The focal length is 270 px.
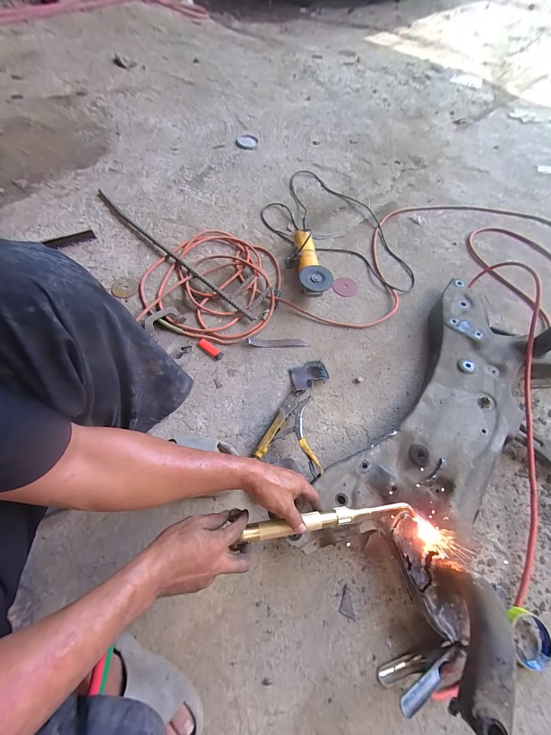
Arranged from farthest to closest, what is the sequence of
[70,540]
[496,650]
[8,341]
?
[70,540] → [496,650] → [8,341]

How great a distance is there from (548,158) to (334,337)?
1566mm

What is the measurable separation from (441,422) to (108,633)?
671mm

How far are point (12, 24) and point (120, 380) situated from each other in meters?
1.79

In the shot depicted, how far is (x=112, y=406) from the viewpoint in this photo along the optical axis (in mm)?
376

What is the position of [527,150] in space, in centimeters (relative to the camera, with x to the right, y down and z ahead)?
(126.5, -108.7, 137.2)

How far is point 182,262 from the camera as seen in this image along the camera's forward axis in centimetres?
83.8

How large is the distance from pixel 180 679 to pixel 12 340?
587 mm

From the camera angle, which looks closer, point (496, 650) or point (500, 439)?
point (496, 650)

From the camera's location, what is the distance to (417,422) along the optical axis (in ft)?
2.06

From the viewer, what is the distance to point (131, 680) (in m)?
0.41

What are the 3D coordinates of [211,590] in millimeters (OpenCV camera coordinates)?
(-123, 427, 524)

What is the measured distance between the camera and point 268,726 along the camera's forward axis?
443mm

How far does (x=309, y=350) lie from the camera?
0.78m

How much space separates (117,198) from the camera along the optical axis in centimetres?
88.6

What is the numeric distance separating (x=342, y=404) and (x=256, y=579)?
0.42 metres

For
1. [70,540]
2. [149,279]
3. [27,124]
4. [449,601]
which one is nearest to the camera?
[449,601]

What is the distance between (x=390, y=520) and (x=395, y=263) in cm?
82.9

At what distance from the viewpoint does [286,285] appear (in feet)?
2.94

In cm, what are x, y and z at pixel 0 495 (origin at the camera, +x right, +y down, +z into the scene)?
(-27.0, 12.6, 26.9)

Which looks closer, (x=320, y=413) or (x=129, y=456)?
(x=129, y=456)

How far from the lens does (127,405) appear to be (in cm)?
41.5

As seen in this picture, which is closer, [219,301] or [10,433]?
[10,433]
